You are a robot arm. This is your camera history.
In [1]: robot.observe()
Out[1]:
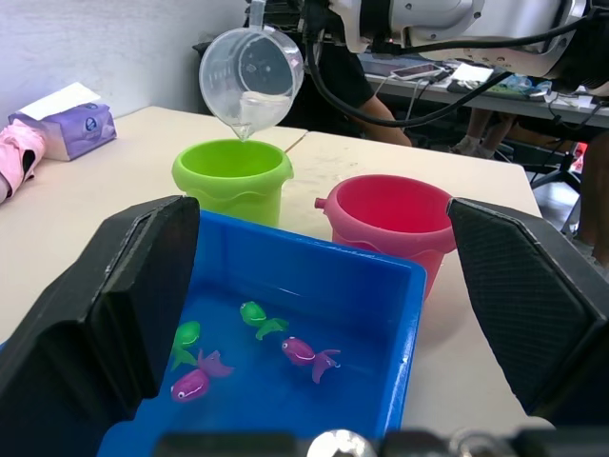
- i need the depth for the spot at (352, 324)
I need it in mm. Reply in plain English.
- Roughly 273 mm.
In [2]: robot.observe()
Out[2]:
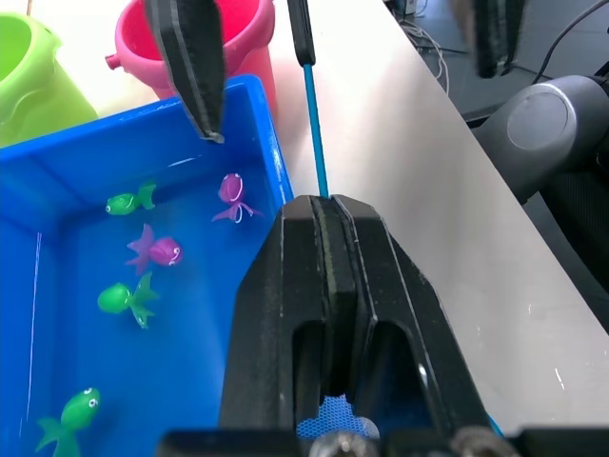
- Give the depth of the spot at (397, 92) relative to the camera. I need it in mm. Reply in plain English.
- Its depth is about 342 mm.
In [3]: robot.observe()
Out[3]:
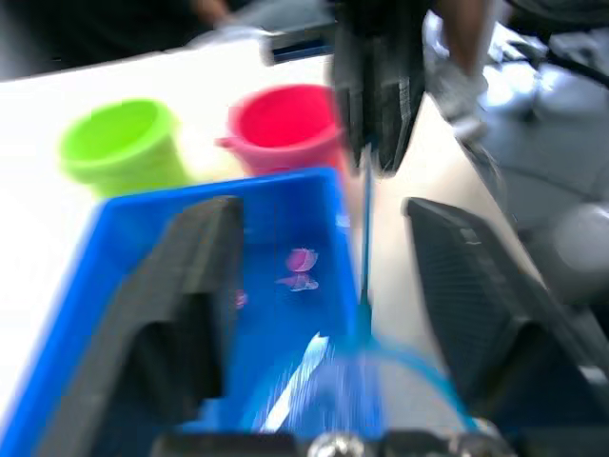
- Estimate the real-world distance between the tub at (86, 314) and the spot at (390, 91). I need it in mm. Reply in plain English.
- ~249 mm
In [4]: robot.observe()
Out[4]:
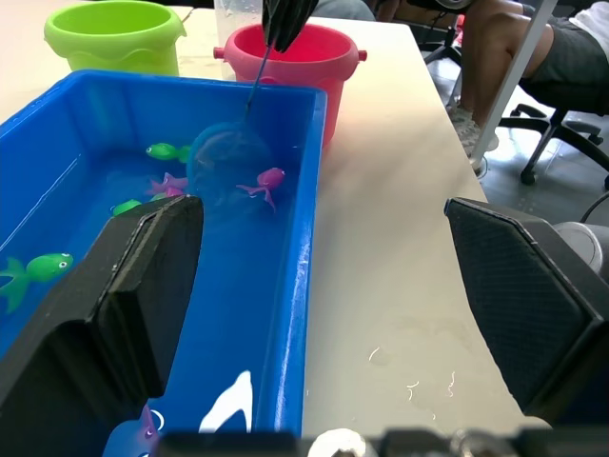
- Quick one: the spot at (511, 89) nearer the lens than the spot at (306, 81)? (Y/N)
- N
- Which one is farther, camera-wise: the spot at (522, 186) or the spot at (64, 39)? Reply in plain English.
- The spot at (522, 186) is farther.
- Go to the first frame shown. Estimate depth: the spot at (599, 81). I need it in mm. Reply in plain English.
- 272 mm.
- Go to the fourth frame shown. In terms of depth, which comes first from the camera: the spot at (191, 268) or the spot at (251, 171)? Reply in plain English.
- Pretty sure it's the spot at (191, 268).
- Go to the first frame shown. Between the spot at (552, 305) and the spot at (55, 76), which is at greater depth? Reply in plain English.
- The spot at (55, 76), I'd say.
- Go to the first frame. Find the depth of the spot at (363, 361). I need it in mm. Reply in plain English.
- The depth is 266 mm.
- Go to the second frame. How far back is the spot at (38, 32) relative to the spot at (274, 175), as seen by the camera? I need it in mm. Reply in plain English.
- Looks like 54 mm.
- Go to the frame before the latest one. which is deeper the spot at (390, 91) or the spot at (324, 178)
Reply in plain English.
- the spot at (324, 178)
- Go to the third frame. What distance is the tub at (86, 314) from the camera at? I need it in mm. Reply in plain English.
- Maybe 257 mm.
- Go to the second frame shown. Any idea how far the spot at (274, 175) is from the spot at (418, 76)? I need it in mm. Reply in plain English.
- About 221 mm.
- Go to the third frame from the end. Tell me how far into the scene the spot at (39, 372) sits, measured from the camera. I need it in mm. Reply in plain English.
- About 215 mm.
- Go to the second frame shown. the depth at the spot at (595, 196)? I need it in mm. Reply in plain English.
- Estimated at 359 mm.
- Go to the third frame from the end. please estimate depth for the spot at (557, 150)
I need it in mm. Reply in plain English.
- Depth: 357 mm.
